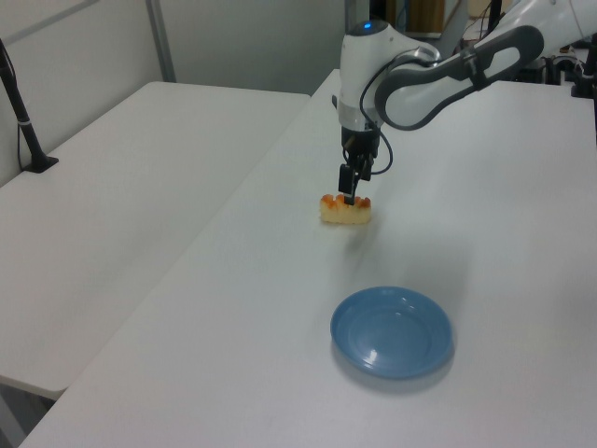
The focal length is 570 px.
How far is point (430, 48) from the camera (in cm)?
96.9
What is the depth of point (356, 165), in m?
1.094
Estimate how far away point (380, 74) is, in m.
0.973
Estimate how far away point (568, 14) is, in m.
0.812
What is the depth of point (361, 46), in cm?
94.1
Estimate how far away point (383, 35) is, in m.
0.939
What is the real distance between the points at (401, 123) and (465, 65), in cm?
13.0
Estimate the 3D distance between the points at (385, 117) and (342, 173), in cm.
18.4
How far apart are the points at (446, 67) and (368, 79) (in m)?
0.154
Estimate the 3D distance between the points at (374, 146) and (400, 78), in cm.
21.0
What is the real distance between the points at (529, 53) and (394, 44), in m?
0.219
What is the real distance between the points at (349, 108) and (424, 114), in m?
0.167
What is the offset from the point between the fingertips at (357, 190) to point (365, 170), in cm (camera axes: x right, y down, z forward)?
1.7, -4.4, 1.4
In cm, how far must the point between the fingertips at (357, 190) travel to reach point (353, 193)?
5.8
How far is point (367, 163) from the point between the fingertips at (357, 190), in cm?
6.1
